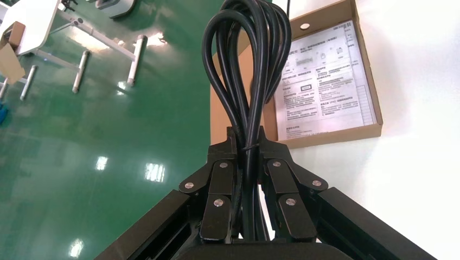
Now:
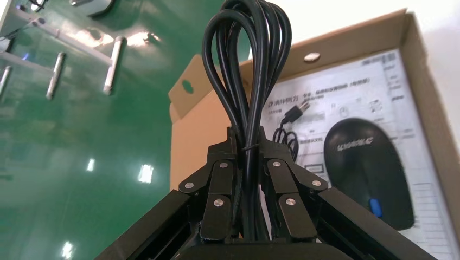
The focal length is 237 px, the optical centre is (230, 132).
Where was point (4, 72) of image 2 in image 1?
[30, 70]
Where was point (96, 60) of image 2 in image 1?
[120, 56]
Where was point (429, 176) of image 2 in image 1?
[364, 82]
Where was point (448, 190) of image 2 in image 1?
[371, 84]
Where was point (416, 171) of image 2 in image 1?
[358, 81]
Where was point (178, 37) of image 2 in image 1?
[193, 34]
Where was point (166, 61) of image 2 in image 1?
[183, 56]
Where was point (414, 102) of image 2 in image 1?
[359, 46]
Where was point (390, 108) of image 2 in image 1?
[347, 50]
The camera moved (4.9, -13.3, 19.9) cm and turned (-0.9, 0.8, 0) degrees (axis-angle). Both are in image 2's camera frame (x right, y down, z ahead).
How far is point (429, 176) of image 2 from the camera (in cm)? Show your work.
Match in image 1: (364, 82)
Lens distortion: small
Without the rotation = (364, 82) rotated by (0.9, -0.8, 0) degrees = (360, 79)
Parallax in y = 79 − 176 = -97 px
Pixels from centre = 79 − 132 = -53 px
Depth = (focal length × move down − pixels from centre × move ahead) / parallax = (237 × (-13.3) − (-53) × 19.9) / (-97) = (-3152.1 − (-1054.7)) / (-97) = -2097.4 / (-97) = 21.6 cm
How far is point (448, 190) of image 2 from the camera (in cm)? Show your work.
Match in image 1: (371, 84)
Lens distortion: small
Without the rotation = (371, 84) rotated by (0.9, -0.8, 0) degrees = (367, 81)
Parallax in y = 81 − 190 = -109 px
Pixels from centre = 81 − 132 = -51 px
Depth = (focal length × move down − pixels from centre × move ahead) / parallax = (237 × (-13.3) − (-51) × 19.9) / (-109) = (-3152.1 − (-1014.9)) / (-109) = -2137.2 / (-109) = 19.6 cm
